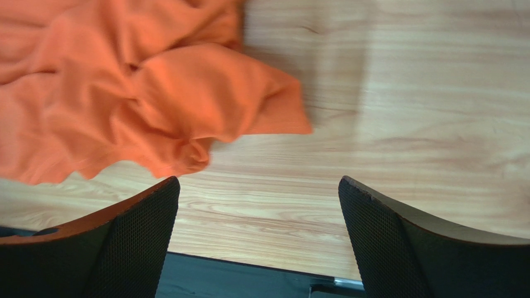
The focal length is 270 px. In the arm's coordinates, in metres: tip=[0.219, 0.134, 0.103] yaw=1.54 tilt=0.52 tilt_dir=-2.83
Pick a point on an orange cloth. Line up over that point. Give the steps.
Orange cloth: at (131, 85)
Spot straight below the gripper: (280, 131)
Gap right in the picture ≈ -0.121 m
Gap up in the picture ≈ 0.038 m
Picture right, in the arm's axes = (cos(yaw), sin(yaw)) = (cos(1.54), sin(1.54)) = (0.031, 1.000)
Picture up, in the arm's axes = (-sin(yaw), cos(yaw)) = (-1.000, 0.031)
Move = gap right × picture right + gap up × picture up = -0.121 × (0.031, 1.000) + 0.038 × (-1.000, 0.031) = (-0.042, -0.120) m
New position = tip + move = (0.219, 0.134) + (-0.042, -0.120) = (0.177, 0.014) m
Length of the move = √((-0.042)² + (-0.120)²) = 0.127 m
Lined up before moving (within 0.02 m)? 0.127 ≥ 0.02, so no
